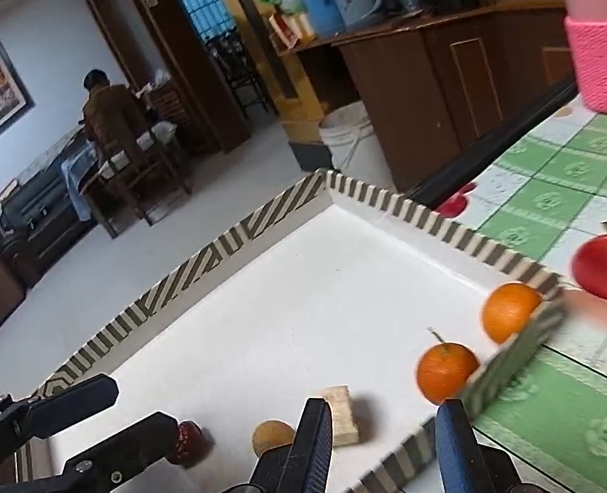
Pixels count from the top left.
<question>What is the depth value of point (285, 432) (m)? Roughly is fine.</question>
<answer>0.20</answer>
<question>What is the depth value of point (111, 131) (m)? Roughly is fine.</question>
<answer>2.86</answer>
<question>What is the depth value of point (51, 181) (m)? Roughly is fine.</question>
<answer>4.07</answer>
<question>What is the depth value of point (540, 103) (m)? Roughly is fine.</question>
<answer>0.41</answer>
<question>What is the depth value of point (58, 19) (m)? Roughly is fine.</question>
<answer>3.84</answer>
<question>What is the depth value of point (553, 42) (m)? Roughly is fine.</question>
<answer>1.06</answer>
